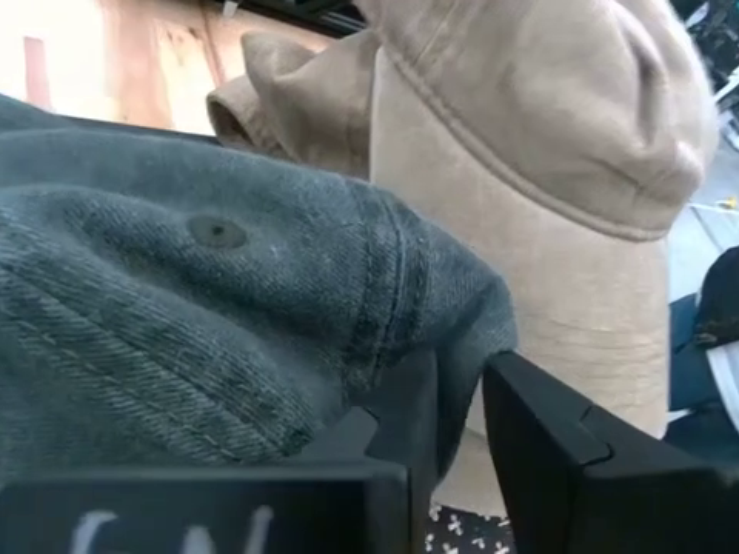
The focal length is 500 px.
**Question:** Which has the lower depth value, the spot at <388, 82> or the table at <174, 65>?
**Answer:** The spot at <388, 82>

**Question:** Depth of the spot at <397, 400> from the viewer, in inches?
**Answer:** About 3.0 inches

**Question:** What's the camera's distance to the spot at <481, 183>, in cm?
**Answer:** About 15.1 centimeters

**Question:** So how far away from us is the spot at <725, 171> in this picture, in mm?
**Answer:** About 3825 millimeters

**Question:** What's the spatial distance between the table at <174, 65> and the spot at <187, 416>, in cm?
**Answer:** About 42.7 centimeters

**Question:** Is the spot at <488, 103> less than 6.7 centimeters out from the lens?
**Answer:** Nope

